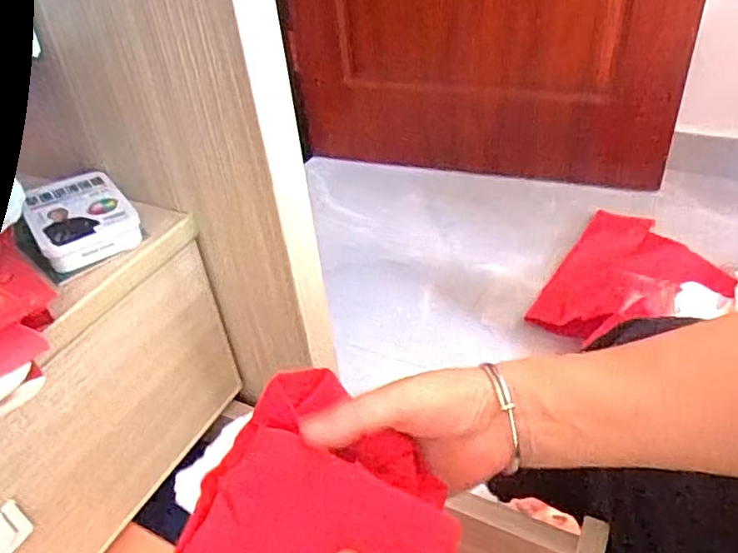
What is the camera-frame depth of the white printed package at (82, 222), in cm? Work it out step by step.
Edge pixels: (34, 240), (131, 202)
Real span parallel to the image plane ≈ 7.9 cm
Span in the image = √((131 − 34)² + (240 − 202)²) = 104 px
Focal length ≈ 610 px
Depth = focal length × real span / span in the image = 610 × 7.9 / 104 = 46.3 cm
